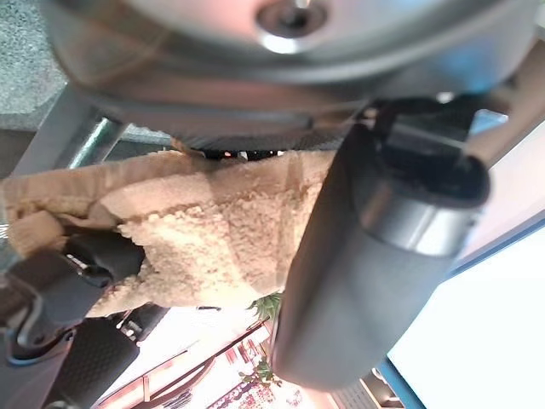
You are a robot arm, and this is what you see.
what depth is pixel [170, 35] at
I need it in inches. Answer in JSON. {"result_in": 1.7}
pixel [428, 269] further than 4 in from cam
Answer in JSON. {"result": false}
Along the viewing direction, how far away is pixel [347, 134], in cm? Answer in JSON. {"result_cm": 6.2}
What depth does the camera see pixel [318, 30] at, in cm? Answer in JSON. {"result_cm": 4.2}
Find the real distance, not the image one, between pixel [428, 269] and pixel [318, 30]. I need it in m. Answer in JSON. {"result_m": 0.051}
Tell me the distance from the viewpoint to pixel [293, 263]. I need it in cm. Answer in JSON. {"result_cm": 8.1}
